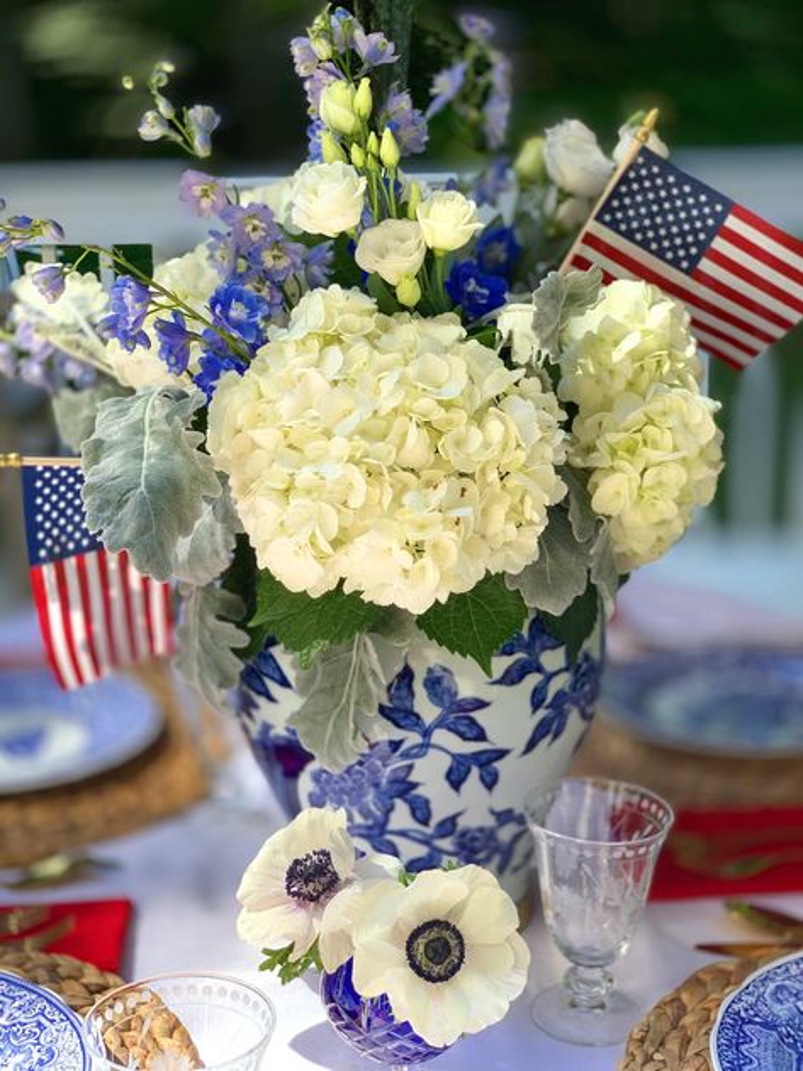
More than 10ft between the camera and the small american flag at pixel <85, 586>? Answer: No.
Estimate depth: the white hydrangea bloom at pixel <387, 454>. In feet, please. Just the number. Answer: 3
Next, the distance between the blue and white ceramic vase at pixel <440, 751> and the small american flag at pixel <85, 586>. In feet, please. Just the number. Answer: 1
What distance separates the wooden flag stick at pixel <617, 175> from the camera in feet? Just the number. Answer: 4
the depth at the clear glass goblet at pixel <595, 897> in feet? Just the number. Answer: 4
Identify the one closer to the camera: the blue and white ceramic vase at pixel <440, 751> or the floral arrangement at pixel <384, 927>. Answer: floral arrangement
